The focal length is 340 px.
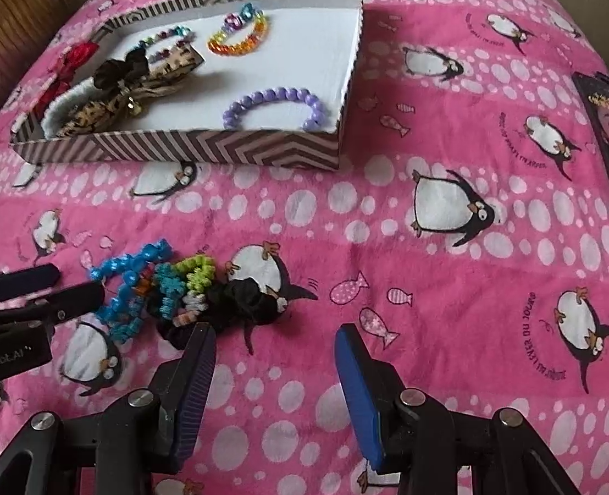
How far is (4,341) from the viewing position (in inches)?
3.67

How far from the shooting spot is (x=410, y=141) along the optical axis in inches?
8.24

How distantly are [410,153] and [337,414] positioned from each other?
160 mm

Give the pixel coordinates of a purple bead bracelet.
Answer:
(275, 104)

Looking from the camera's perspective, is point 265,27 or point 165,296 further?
point 265,27

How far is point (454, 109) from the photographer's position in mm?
218

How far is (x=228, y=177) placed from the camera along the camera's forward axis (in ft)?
0.703

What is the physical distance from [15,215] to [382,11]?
1.376 ft

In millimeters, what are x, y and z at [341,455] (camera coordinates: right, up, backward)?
(19, -98, -138)

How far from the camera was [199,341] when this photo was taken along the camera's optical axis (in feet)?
0.342

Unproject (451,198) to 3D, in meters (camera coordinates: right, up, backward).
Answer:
(0.088, 0.028, -0.187)

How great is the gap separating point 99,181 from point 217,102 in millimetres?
115

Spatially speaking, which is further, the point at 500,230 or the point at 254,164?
the point at 254,164

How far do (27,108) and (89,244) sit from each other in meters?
0.314

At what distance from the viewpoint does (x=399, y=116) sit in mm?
219

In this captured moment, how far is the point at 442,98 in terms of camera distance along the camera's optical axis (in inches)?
8.78

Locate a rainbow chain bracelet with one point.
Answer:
(239, 37)

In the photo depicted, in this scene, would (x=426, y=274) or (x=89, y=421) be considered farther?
(x=426, y=274)

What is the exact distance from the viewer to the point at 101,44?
32.2 centimetres
